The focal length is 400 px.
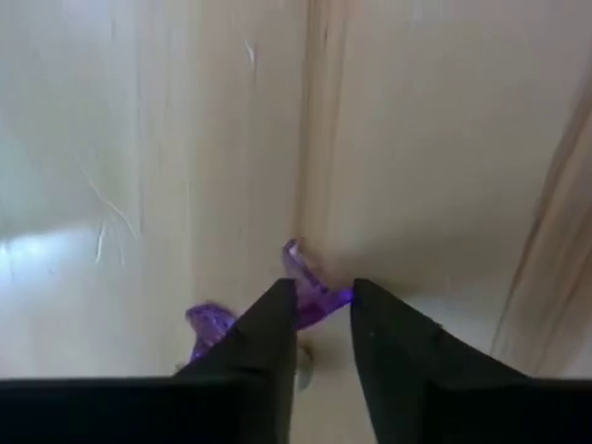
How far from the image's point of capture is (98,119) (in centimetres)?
11.4

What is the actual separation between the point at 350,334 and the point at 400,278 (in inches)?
0.83

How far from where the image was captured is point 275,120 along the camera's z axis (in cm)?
9.9

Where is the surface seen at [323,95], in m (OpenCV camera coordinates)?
(0.006, -0.030, 0.094)

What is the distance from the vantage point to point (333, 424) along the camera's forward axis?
0.421 feet

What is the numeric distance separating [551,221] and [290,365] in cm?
6.8

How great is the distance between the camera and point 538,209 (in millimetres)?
89

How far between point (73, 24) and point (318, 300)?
10.0 cm

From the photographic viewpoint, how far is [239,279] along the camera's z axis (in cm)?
11.9

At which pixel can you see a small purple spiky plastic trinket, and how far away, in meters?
[310, 294], 0.112 meters

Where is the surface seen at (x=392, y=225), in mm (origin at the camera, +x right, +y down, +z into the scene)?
(24, 1, 100)

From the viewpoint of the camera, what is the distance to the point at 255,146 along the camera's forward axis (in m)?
0.103

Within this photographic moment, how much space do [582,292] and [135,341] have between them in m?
0.136

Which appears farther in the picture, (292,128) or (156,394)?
(292,128)

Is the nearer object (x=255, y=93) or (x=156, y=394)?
(x=156, y=394)

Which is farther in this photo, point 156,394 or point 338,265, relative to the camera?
point 338,265

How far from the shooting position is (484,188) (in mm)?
91

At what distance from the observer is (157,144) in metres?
0.111
